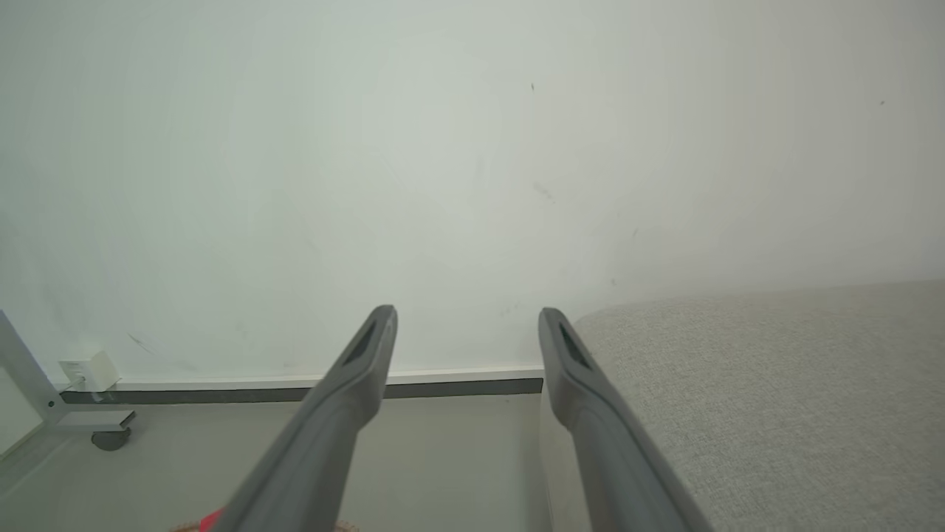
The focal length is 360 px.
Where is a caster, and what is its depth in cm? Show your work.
Location: (106, 440)
Opposite edges: (93, 443), (128, 437)
Size in pixels = √((128 - 93)² + (443 - 437)²) = 36 px
Actual size ≈ 6.9 cm
Depth = focal length × actual size / size in pixels = 360 × 6.9 / 36 = 69.0 cm
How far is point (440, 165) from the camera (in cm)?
59.8
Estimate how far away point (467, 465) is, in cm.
66.0
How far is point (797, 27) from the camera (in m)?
0.48
